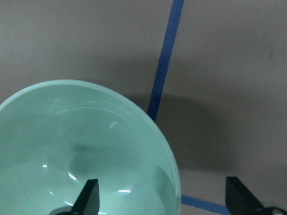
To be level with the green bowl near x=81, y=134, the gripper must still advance 0.039m.
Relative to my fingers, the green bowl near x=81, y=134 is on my left.
